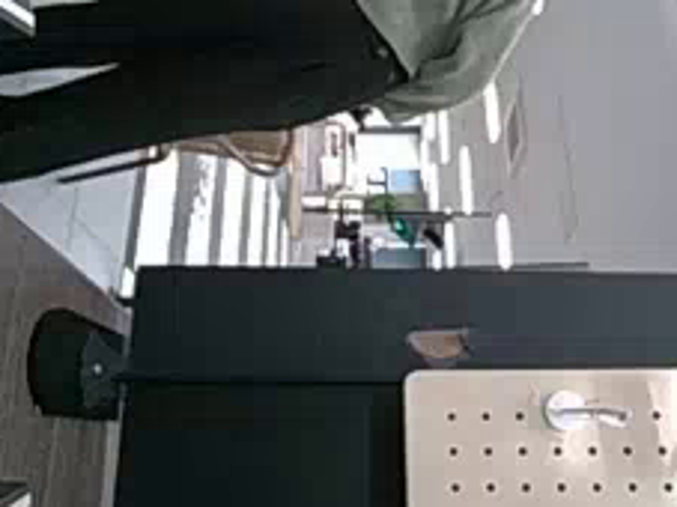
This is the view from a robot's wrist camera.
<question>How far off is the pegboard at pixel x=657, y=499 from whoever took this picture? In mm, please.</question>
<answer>About 514mm.</answer>
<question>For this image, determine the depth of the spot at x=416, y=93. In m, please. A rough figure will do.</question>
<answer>That's 1.27m.</answer>
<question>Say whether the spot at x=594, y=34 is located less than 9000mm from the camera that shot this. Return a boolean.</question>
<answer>true</answer>
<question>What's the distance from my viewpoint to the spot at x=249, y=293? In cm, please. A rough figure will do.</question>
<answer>Roughly 60cm.</answer>
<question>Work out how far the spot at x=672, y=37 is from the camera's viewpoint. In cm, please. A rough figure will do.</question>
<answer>Somewhere near 318cm.</answer>
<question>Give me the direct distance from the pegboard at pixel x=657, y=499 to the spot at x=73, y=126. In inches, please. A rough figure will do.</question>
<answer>Around 43in, point to point.</answer>
